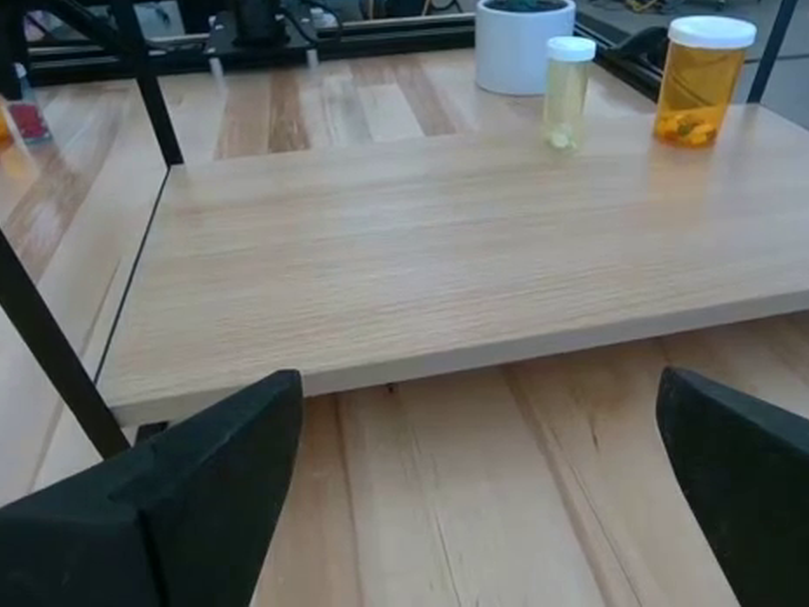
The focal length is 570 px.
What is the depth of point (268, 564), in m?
0.205
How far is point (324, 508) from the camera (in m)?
0.221
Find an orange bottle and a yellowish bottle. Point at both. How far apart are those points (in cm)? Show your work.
Orange bottle: pixel (700, 77), depth ≈ 34.1 cm
Yellowish bottle: pixel (568, 87), depth ≈ 33.9 cm
Offset in the image plane ≈ 8.2 cm
Depth offset = 34.1 − 33.9 = 0.2 cm
Straight-line distance = √(offset in the image plane² + depth offset²) = √(8.2² + 0.2²) = 8.2 cm
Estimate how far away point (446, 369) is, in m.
0.235
